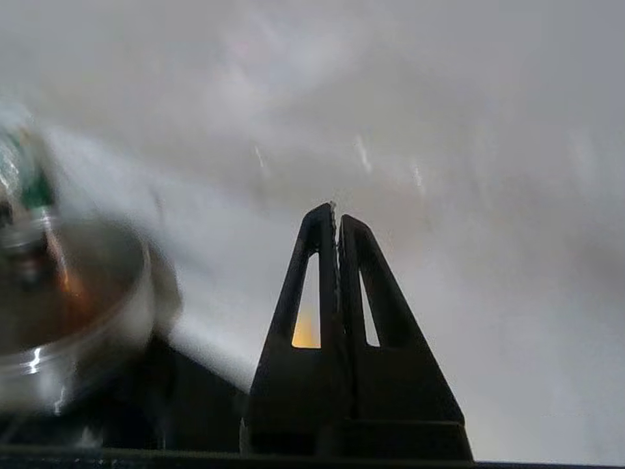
(1) How much farther from the camera is point (221, 393) than point (487, 284)?
Solution: 4.9 inches
(2) Can you tell how far the lidded steel pot located at (30, 318) is from the camera?
Solution: 17.7 inches
(3) What distance separates point (224, 339) from the camera?
Solution: 21.7 inches
(4) Could you estimate how far point (55, 201) is from the camera?
Solution: 24.6 inches
(5) How far do you reckon point (221, 393) is from the lidded steel pot located at (30, 318)?
Solution: 9.1 inches
(6) What's the distance between point (224, 339) and point (17, 285)?
Solution: 10.0 inches
(7) How far off is point (196, 358) from whoever took this picture?
Solution: 21.3 inches
(8) How far away from the viewer does point (40, 361) sit?
Solution: 16.4 inches
